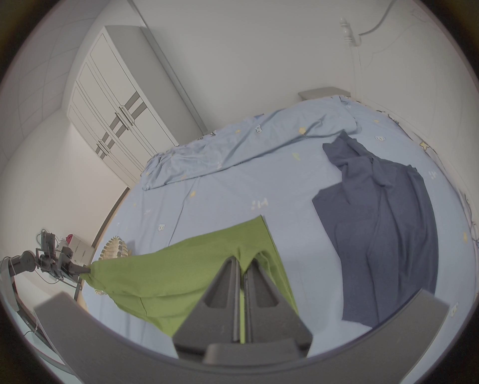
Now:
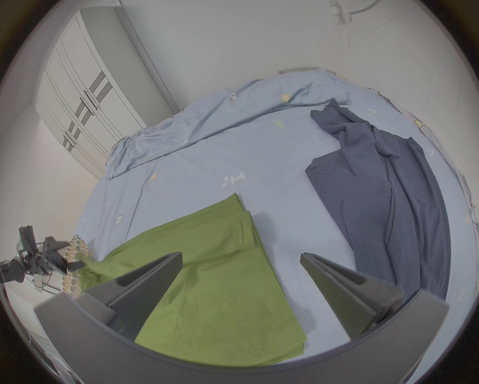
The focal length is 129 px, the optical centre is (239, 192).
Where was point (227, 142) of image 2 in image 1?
[254, 171]
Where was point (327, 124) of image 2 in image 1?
[334, 159]
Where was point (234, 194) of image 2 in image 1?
[260, 215]
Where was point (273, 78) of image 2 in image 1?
[291, 109]
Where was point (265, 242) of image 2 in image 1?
[279, 250]
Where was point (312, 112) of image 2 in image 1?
[324, 144]
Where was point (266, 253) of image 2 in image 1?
[280, 257]
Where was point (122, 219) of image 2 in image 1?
[165, 227]
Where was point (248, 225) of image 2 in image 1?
[268, 237]
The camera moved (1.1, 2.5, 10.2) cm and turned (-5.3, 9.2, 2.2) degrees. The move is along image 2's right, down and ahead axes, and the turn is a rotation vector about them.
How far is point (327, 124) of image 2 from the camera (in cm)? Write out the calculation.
In image 1: (334, 159)
Lens distortion: too large to triangulate
Estimated depth: about 26.2 cm
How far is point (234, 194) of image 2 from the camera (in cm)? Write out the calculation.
In image 1: (260, 215)
Lens distortion: small
Corrected for the turn = (260, 215) rotated by (5.3, -9.2, -2.2) degrees = (240, 202)
Disparity in y = 202 - 194 = 8 px, too small to triangulate
Estimated depth: about 23.5 cm
